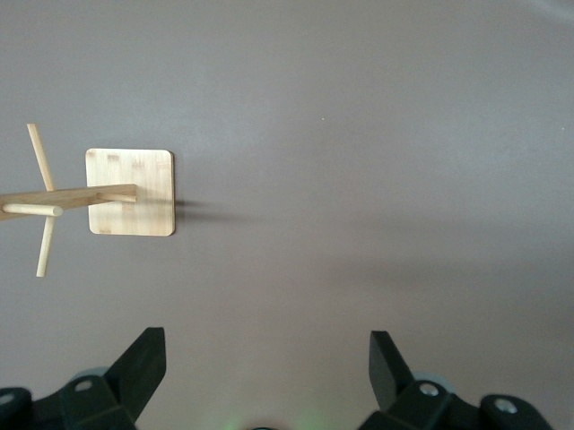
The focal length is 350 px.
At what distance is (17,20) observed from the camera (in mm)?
612

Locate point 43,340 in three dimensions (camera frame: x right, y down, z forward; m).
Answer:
(-0.497, 0.246, 0.694)

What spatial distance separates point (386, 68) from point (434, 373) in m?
0.594

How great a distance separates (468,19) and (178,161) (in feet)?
1.881

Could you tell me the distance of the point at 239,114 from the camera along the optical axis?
2.063 ft

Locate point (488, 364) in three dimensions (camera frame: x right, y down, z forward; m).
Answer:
(0.396, 0.290, 0.687)

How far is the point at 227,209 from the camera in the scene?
65.3 centimetres

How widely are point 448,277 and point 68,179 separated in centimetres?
74.6

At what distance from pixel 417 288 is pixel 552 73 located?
0.454 meters

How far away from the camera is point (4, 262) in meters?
0.674

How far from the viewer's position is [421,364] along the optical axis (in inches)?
27.14

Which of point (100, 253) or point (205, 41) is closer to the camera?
point (205, 41)

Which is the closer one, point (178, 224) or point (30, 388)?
point (178, 224)

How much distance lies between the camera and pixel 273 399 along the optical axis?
705mm

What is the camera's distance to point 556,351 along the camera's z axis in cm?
68.2

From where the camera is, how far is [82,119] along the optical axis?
24.96 inches

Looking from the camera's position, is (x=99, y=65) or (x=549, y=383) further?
(x=549, y=383)

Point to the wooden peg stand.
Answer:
(131,191)
